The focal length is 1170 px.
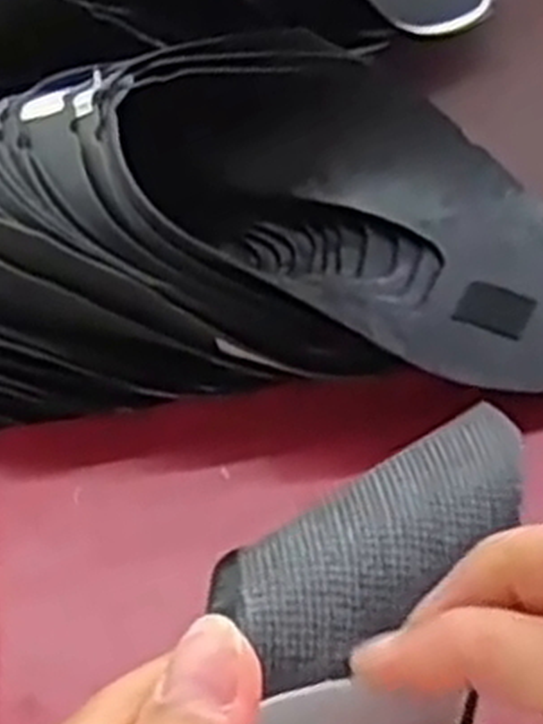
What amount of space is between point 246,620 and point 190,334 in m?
0.255

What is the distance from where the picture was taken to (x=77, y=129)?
478 mm

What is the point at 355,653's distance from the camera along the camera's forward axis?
207 mm

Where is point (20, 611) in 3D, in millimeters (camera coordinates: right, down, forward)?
(-91, 91, 414)

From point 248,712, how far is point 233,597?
2.6cm

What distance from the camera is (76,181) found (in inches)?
18.28

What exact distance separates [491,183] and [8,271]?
0.231 m

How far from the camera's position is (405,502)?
0.752ft

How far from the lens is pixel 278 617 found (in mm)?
207

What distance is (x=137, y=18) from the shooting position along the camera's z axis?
60.0cm

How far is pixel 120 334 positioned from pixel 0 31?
0.223 m

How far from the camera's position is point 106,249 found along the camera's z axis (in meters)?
0.453

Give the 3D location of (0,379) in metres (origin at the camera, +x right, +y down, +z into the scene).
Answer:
(-0.108, 0.007, 0.459)

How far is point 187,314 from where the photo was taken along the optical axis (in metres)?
0.450

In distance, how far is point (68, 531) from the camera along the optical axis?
436 mm

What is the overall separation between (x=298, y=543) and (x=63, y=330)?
0.253 meters

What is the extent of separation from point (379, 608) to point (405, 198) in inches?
14.17

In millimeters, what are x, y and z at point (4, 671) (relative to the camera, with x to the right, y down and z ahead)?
(-93, 108, 397)
